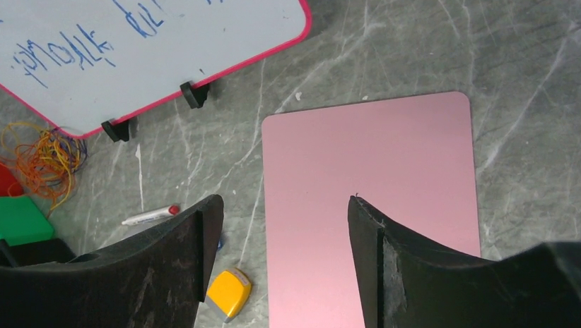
distance camera the spot at [435, 60]
[centimeters]

Around 29.3 cm.

Find the depth of the spot at [524, 22]. [centimeters]

The spot at [524, 22] sits about 26.4 cm away.

Say whether the spot at [293, 71] is located less than 20 cm from the camera that shot this. (Y/N)

N.

